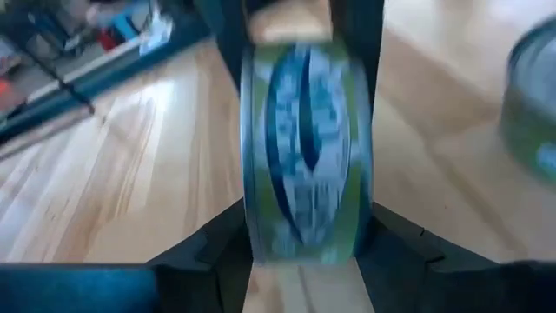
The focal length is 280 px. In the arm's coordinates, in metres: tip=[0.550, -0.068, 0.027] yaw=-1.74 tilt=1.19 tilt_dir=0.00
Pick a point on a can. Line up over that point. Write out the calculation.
Can: at (306, 104)
Where the gripper would land: (305, 207)
Error right in the image: about 0.017 m
Error up in the image: about -0.004 m
Image right, in the arm's axes = (cos(yaw), sin(yaw)) = (cos(-1.74), sin(-1.74)) = (-0.168, -0.986)
Image up, in the arm's axes = (-sin(yaw), cos(yaw)) = (0.986, -0.168)
Move = error right * image right + error up * image up = 0.017 * (-0.168, -0.986) + (-0.004) * (0.986, -0.168) = (-0.007, -0.016) m
Goal = tip + move = (0.550, -0.068) + (-0.007, -0.016) = (0.543, -0.084) m
Distance to move = sqrt((-0.007)^2 + (-0.016)^2) = 0.017 m
Lined up already (within 0.02 m)? 0.017 < 0.02, so yes
